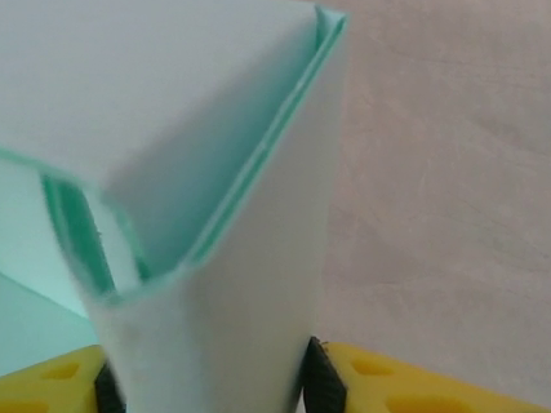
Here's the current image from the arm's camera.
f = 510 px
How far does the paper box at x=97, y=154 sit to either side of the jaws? 0.012 meters to the left
